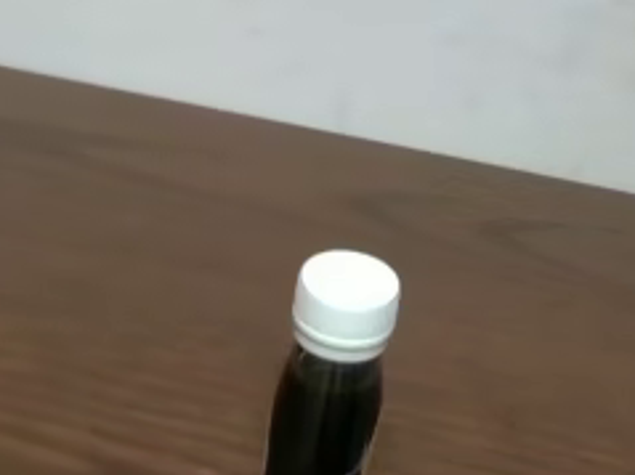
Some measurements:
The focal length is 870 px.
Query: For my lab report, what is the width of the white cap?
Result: 1 inch
